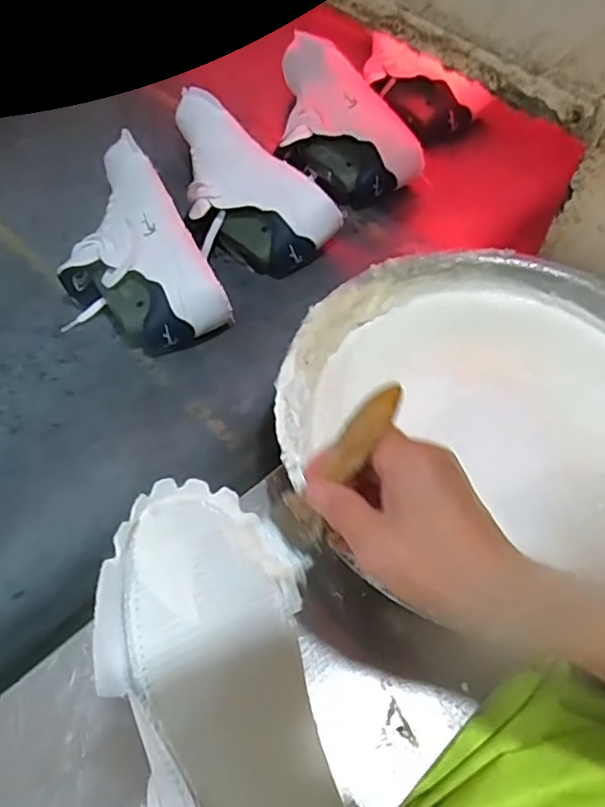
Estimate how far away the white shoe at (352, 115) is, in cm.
77.5
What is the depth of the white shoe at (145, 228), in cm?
66.0
